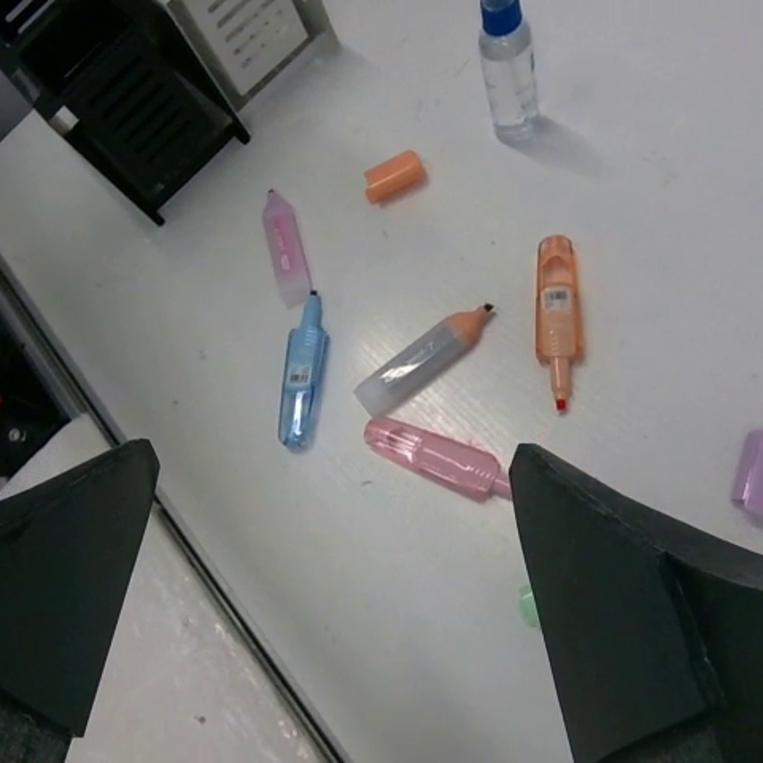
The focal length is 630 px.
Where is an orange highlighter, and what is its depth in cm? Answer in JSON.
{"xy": [555, 310], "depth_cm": 37.3}
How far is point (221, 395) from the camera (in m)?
0.445
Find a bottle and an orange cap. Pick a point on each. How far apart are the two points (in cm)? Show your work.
Bottle: at (507, 62), depth ≈ 37.5 cm
Orange cap: at (393, 175), depth ≈ 44.5 cm
Difference across the image ≈ 8.0 cm
Depth difference = 44.5 - 37.5 = 7.0 cm
Distance = √(difference across the image² + depth difference²) = √(8.0² + 7.0²) = 10.6 cm
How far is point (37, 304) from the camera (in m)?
0.542
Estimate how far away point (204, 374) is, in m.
0.457
